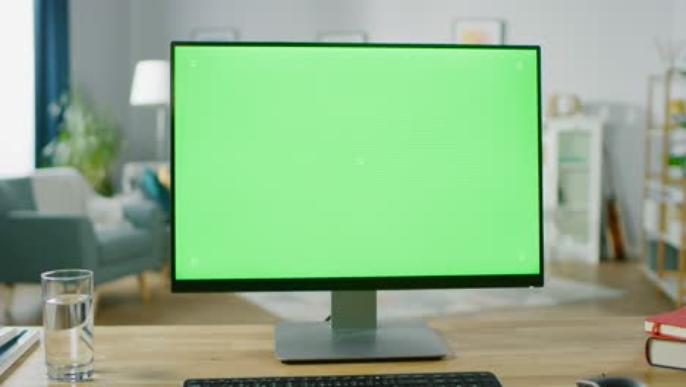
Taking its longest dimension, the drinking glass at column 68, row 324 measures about 0.15 m.
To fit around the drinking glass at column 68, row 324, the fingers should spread 0.07 m.
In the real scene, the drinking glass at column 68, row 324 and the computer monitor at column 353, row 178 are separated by 0.44 m, point to point.
